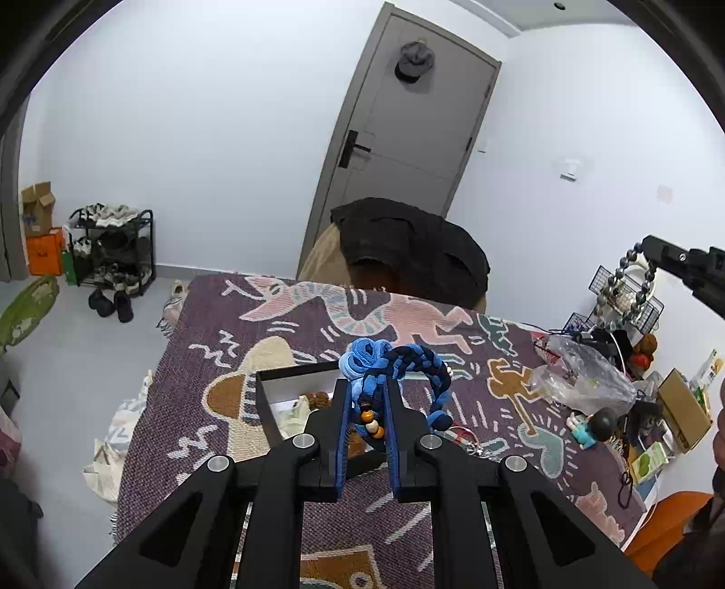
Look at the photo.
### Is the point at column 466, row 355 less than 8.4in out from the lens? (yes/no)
no

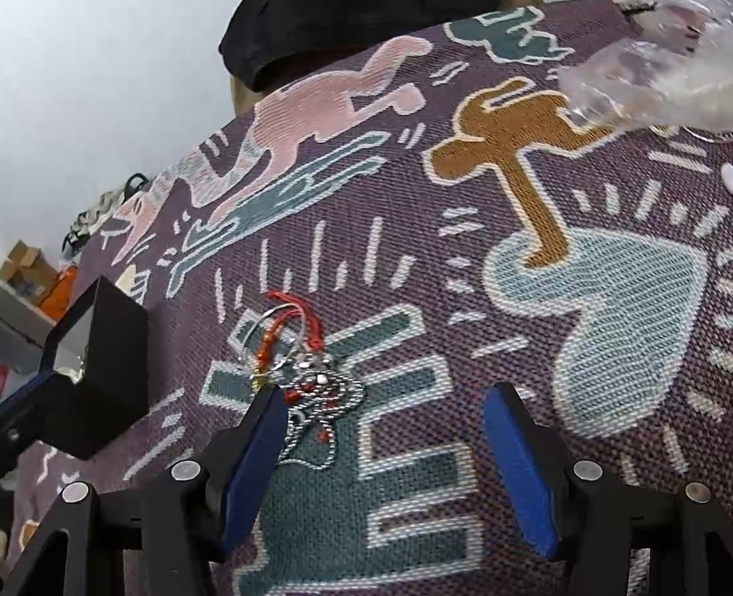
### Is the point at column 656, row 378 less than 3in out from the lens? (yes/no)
no

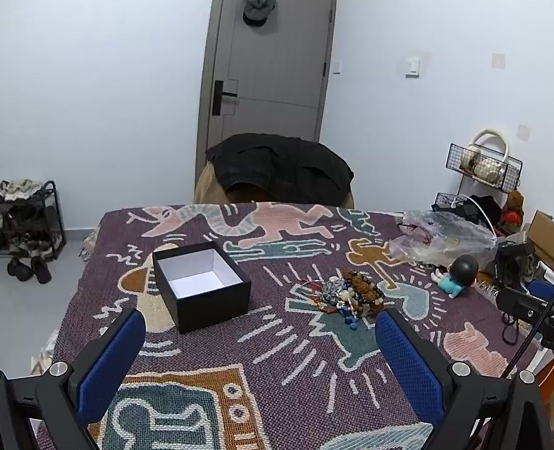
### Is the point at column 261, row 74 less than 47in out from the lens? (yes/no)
no

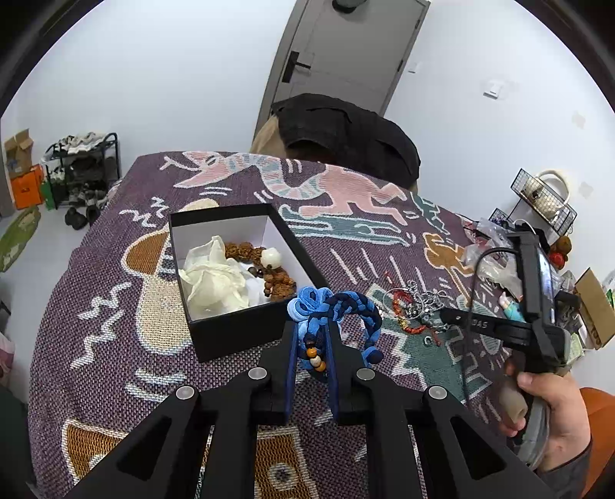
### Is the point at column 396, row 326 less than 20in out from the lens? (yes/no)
yes

